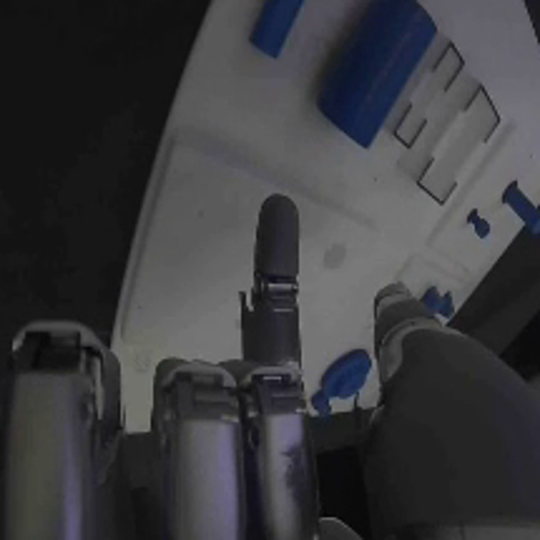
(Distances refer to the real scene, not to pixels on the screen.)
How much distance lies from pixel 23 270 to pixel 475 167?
1.052ft

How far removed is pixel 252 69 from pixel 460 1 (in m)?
0.127

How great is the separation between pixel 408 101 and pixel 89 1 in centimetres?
16.4

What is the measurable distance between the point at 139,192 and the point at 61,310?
3.14 inches

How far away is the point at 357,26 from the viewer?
144 mm

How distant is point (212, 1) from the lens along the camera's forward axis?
0.130 meters

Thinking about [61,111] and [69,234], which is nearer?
[61,111]

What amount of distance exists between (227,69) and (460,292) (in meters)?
0.338

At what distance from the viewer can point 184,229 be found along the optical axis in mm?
172

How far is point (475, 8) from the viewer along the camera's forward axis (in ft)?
0.530

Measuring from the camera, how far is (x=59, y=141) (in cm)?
14.0

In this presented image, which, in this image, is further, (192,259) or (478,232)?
(478,232)

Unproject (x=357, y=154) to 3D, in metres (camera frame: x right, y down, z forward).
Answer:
(0.053, -0.058, 0.200)

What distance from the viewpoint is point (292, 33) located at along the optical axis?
14.7cm

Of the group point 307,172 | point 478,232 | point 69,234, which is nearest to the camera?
point 69,234

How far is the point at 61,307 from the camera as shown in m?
0.186

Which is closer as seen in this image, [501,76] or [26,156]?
[26,156]

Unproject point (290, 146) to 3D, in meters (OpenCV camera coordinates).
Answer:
(0.010, -0.054, 0.183)

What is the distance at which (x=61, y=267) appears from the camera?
17.4cm

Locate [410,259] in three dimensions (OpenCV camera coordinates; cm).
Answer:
(12.4, -0.9, 28.2)

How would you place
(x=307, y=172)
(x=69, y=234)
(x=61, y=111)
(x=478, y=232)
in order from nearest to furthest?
(x=61, y=111)
(x=69, y=234)
(x=307, y=172)
(x=478, y=232)

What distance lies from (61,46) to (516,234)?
44.9 cm

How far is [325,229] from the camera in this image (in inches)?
8.27
